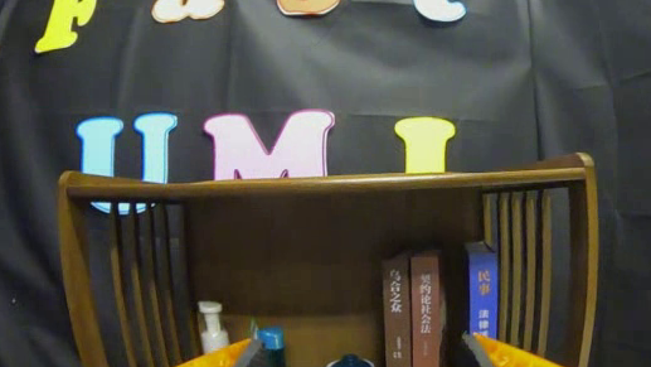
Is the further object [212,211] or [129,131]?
[129,131]

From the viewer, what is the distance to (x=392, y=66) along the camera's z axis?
1204 mm

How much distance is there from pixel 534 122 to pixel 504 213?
0.749 meters

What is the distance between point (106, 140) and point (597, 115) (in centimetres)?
139.8

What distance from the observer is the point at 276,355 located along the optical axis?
0.581m

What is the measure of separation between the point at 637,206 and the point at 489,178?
713 mm

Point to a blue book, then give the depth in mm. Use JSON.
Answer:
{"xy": [481, 289], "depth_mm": 512}

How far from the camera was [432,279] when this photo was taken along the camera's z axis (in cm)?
53.7

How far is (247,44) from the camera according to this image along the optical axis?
1190mm

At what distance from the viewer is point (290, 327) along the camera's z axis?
0.715 metres

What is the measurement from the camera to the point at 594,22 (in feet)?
3.016

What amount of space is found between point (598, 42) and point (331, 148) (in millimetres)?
853

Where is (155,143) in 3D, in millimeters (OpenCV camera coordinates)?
(-494, -130, 1121)

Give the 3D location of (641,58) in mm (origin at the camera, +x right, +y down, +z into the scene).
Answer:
(781, -358, 761)

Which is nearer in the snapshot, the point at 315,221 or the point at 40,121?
the point at 315,221

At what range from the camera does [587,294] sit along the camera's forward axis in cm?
34.4

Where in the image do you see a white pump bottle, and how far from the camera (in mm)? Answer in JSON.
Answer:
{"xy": [212, 327], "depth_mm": 599}

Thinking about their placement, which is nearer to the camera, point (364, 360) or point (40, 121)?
point (364, 360)

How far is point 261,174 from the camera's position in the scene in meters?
1.116

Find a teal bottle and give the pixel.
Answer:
(271,348)

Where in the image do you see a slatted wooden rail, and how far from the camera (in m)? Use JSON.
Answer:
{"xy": [533, 240], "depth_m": 0.489}
